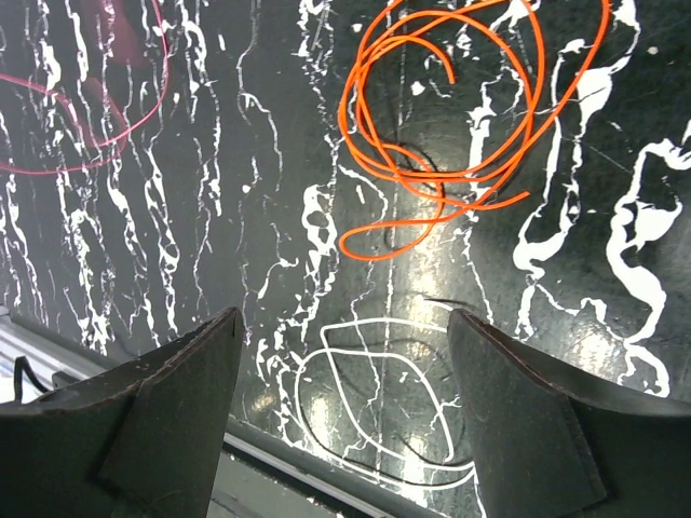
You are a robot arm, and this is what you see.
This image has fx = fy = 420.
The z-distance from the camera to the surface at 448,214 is 9 in.
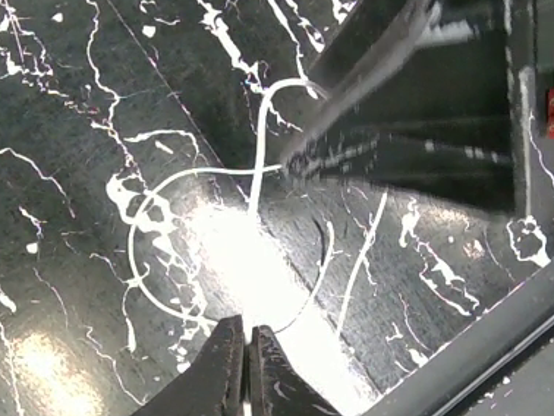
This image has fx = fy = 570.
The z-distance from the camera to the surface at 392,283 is 14 in.
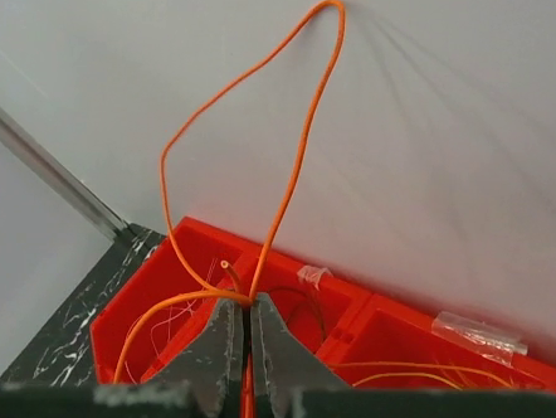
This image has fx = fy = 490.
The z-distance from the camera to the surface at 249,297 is 5 in.
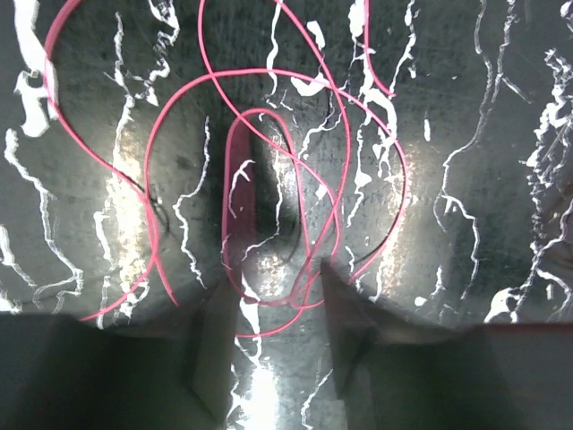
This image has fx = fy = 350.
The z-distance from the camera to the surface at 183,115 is 6 in.
